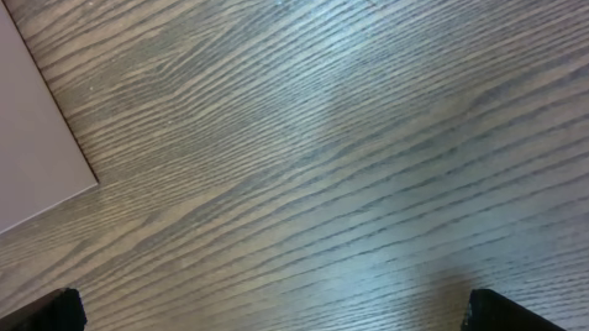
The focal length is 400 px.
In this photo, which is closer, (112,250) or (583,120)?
(583,120)

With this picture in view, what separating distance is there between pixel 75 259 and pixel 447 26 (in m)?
0.324

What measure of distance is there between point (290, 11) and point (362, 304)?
193 millimetres

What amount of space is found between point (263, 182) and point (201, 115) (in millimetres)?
60

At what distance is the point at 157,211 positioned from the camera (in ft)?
0.953

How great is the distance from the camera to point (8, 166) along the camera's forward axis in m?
0.228

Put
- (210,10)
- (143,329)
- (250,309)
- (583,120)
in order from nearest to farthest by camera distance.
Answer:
(583,120), (210,10), (250,309), (143,329)

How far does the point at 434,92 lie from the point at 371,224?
8.8cm

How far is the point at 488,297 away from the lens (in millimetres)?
90

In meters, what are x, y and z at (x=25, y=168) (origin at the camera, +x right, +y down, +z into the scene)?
(-0.169, 0.002, 0.239)

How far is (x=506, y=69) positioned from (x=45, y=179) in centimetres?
28.1

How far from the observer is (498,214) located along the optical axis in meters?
0.237

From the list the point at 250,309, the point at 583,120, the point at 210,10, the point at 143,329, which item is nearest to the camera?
the point at 583,120

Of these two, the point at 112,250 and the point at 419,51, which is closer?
the point at 419,51

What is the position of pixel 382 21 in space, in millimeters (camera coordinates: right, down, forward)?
(47, -78, 220)

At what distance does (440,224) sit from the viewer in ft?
0.807

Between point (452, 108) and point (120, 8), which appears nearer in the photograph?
point (452, 108)

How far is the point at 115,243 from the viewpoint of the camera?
0.309 m

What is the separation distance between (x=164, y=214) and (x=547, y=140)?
0.245m

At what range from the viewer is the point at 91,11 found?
0.255 meters

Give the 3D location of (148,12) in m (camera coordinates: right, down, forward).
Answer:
(-0.092, -0.097, 0.247)

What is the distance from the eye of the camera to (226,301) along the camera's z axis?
30.0cm

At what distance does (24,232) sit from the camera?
0.329 meters
